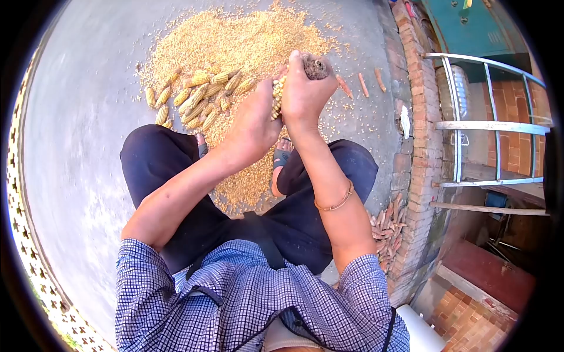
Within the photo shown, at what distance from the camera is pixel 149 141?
22.4cm

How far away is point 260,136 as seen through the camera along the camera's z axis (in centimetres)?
22.2

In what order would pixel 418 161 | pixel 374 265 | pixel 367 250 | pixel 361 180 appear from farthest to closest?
1. pixel 418 161
2. pixel 361 180
3. pixel 367 250
4. pixel 374 265

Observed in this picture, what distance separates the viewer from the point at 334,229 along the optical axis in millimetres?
289

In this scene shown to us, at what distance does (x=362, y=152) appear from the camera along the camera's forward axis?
1.029ft

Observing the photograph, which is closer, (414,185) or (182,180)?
(182,180)

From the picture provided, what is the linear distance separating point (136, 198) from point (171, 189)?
0.117 m

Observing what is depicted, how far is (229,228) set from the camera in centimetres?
40.6

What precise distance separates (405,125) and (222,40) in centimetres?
107.2

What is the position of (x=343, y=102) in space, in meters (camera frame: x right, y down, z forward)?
(0.290, -0.340, 0.777)

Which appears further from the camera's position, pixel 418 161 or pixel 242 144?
pixel 418 161

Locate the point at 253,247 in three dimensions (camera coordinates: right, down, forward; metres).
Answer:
(-0.061, 0.151, 0.350)

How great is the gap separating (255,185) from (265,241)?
0.409m

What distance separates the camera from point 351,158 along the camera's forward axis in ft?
1.007

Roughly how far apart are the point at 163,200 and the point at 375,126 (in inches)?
37.48

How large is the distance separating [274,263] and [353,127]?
720mm

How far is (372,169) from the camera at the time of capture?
31.1 cm

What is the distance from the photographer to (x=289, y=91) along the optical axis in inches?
8.23

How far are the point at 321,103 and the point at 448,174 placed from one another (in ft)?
4.164

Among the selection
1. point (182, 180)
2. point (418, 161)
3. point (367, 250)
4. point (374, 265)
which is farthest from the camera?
point (418, 161)

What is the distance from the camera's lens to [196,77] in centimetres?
57.9

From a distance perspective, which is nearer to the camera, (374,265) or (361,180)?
(374,265)

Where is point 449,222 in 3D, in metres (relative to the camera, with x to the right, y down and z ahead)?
(1.364, 0.396, 0.958)
